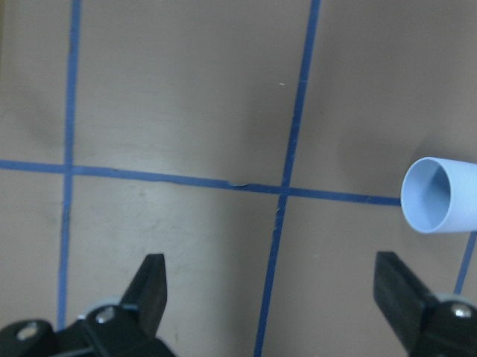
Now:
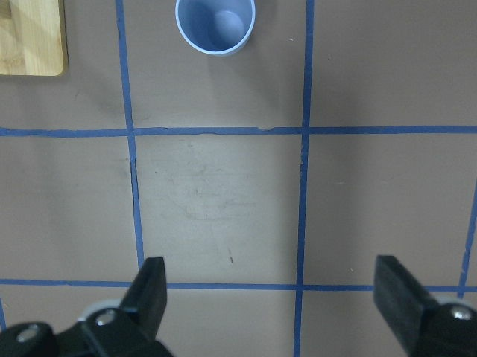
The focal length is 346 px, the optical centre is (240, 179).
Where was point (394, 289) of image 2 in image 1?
on the gripper
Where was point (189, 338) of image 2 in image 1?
out of view
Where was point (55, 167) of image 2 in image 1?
out of view
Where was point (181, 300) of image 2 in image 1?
out of view
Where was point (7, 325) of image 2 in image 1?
out of view
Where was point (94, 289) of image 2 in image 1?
out of view
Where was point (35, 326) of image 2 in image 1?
on the gripper
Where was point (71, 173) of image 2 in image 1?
out of view
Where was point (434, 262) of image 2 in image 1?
out of view
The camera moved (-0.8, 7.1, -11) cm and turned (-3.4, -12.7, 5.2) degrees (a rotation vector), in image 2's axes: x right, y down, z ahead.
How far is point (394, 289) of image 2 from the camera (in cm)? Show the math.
Match in image 1: it moves with the camera, so can't triangulate
Estimated depth ≈ 11.7 cm
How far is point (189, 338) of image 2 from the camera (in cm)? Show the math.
Match in image 1: out of view, so can't triangulate
Estimated depth ≈ 53.9 cm
